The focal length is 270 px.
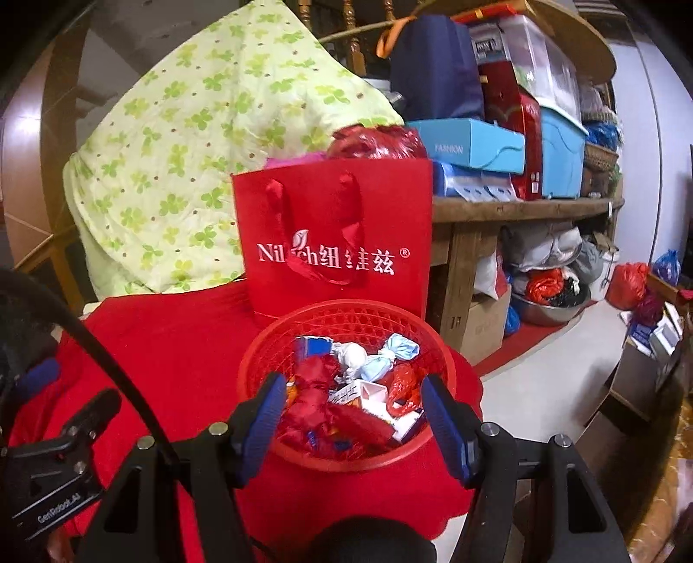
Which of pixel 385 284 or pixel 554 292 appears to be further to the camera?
pixel 554 292

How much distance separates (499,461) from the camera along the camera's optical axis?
62 mm

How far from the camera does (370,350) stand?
0.395 meters

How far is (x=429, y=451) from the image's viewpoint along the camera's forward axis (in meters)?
0.329

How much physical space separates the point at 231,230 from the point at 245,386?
0.892 m

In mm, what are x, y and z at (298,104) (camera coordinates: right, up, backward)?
(-150, 570, -589)

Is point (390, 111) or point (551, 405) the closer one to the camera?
point (390, 111)

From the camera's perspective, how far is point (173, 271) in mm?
853

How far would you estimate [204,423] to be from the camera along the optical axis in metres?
0.359

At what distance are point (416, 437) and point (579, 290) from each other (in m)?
1.334

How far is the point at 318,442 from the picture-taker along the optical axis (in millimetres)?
258

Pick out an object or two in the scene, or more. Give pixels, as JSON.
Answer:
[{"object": "basket", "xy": [346, 381]}]

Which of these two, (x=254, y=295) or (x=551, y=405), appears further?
(x=551, y=405)

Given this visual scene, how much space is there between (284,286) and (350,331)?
6.71 inches

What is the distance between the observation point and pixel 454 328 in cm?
69.8

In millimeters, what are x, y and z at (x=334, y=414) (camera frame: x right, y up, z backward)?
(-18, -116, -266)

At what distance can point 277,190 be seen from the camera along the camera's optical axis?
377mm

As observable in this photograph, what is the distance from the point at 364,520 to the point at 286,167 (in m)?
0.497
